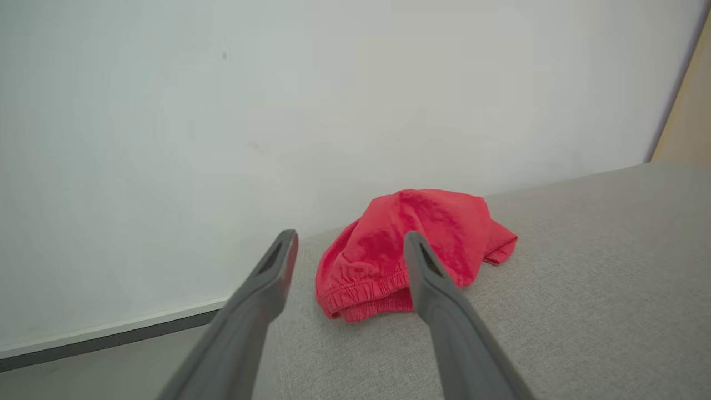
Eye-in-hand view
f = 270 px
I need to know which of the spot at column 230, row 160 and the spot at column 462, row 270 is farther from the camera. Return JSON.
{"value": "spot at column 230, row 160"}
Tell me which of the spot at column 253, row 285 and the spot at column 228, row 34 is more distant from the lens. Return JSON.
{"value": "spot at column 228, row 34"}
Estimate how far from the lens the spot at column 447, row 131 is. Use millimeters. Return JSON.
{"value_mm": 654}
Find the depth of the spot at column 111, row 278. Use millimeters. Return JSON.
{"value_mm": 572}
